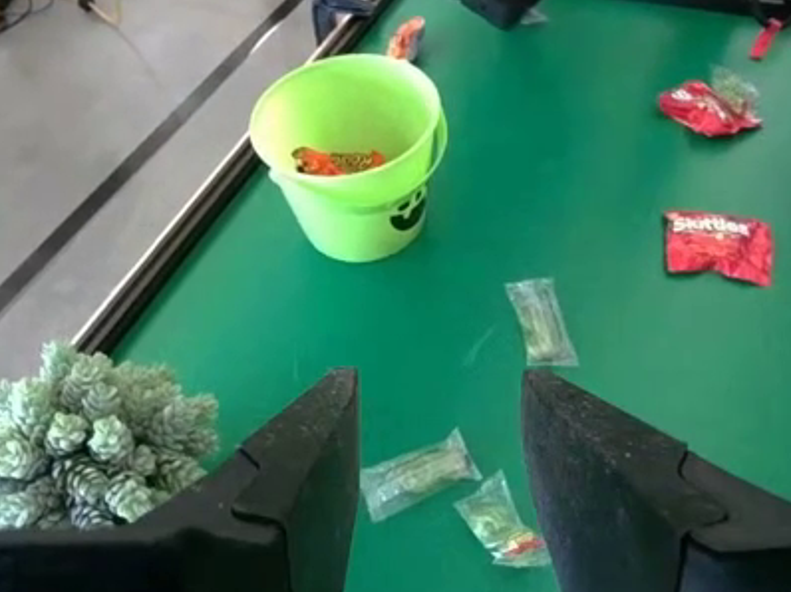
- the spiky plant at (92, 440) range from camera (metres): 0.325
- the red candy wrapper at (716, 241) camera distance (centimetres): 51.1
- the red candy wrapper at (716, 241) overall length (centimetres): 8.0
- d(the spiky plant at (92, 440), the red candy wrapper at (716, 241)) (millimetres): 467
